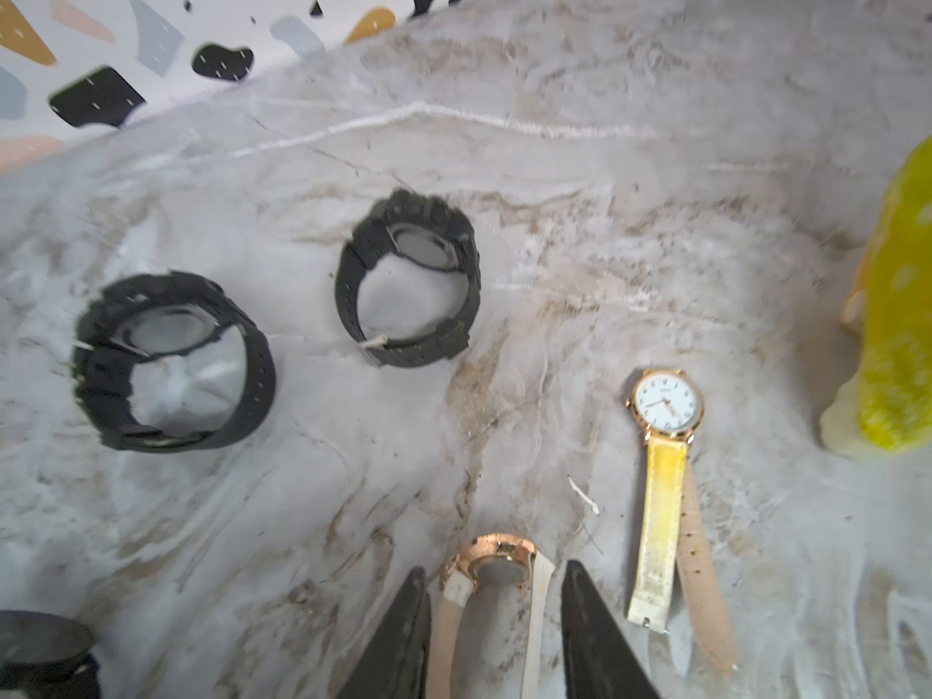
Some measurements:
**Suppose the robot is aiming for the beige watch at (501,559) but is positioned above the beige strap at (710,620) by mistake. To fix this, should it move left or right?
A: right
B: left**
B: left

**Which way, left or right in the camera's view, would the beige watch at (501,559) move if kicked on the side turned away from the beige strap at (710,620)?
A: left
B: right**
B: right

